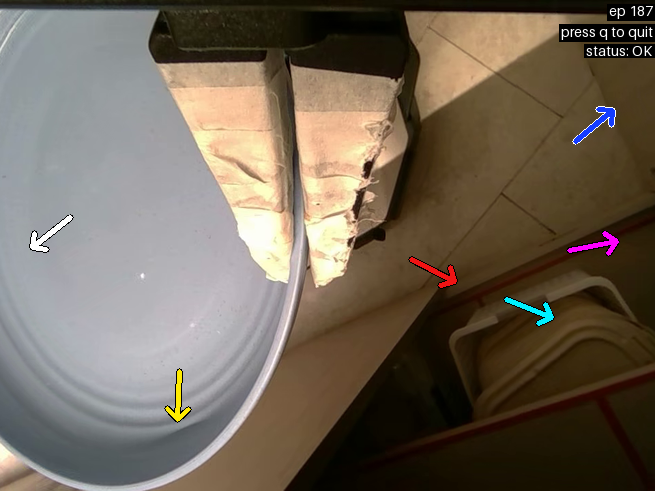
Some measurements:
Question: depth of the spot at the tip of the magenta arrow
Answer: ~70.7 cm

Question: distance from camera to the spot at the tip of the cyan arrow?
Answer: ~59.8 cm

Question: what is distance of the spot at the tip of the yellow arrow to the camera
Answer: ~15.6 cm

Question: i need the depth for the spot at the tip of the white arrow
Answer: ~18.8 cm

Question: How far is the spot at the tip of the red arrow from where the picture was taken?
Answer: ~84.4 cm

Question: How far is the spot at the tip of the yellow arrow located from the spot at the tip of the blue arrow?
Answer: ~83.3 cm

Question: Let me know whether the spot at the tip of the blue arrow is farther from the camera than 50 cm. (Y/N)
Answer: Y

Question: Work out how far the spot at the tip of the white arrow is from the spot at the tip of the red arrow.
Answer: ~75.6 cm

